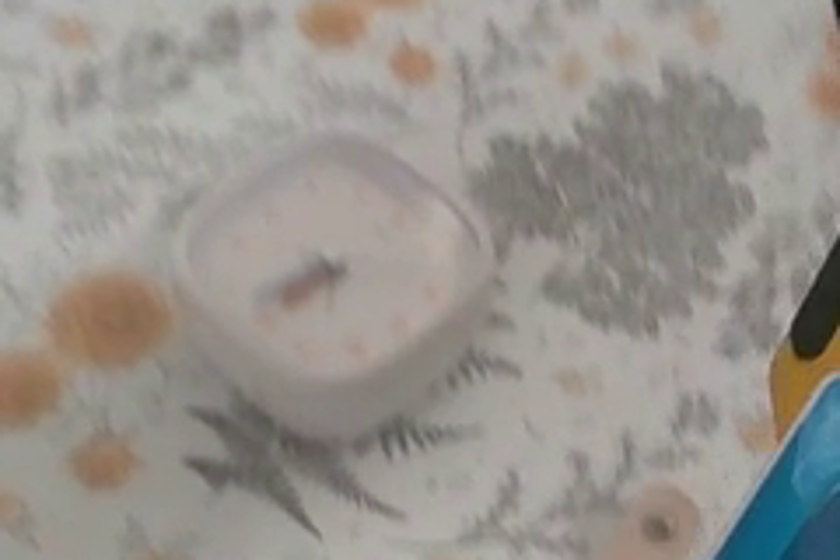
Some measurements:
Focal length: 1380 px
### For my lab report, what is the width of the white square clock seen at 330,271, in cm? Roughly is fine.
9

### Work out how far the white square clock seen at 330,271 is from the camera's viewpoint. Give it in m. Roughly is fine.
0.45

